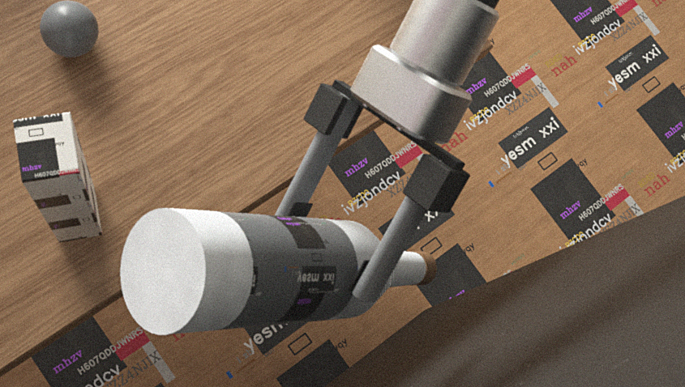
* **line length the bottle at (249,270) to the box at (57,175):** 17 cm.
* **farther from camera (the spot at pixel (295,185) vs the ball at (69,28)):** The ball at (69,28).
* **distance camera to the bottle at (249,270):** 51 cm.
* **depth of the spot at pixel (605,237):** 90 cm.
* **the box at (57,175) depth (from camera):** 58 cm.
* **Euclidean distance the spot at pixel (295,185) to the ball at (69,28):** 30 cm.
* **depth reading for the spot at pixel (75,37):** 77 cm.
